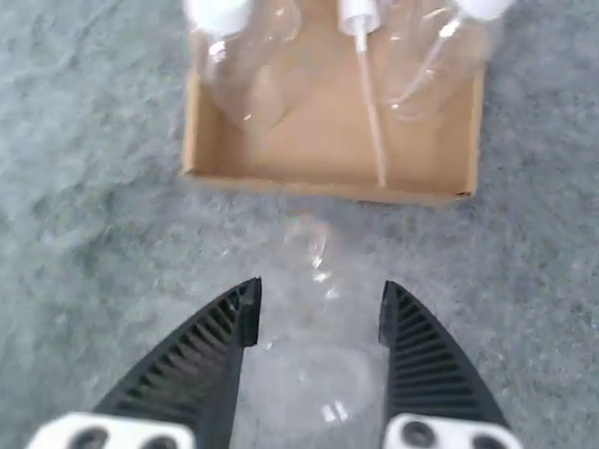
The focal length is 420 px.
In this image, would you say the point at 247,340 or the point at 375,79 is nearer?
the point at 247,340

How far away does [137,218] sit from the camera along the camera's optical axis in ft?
0.899

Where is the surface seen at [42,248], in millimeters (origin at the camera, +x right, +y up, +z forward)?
(-173, -15, 275)

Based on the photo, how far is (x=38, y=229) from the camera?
0.276m

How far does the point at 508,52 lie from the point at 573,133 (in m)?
0.070

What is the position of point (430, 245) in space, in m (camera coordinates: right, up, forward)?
(0.078, -0.013, 0.270)

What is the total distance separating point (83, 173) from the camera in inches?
10.92

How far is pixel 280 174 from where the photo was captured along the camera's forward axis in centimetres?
29.1

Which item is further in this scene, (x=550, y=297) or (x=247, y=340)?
(x=550, y=297)

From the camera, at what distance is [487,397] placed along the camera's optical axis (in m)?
0.087

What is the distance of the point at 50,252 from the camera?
0.275 metres

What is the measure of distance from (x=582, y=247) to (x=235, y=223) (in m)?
0.220

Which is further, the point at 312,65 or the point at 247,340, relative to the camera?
the point at 312,65

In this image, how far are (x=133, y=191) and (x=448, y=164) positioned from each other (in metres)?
0.201

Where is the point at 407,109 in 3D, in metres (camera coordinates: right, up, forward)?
(0.067, 0.078, 0.284)

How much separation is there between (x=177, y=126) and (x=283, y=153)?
0.238 ft

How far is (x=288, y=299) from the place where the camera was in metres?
0.272

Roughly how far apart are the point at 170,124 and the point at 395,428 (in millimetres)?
254

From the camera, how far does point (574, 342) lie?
258 millimetres

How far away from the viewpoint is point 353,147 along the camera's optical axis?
0.950 feet

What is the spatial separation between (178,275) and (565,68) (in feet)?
0.969
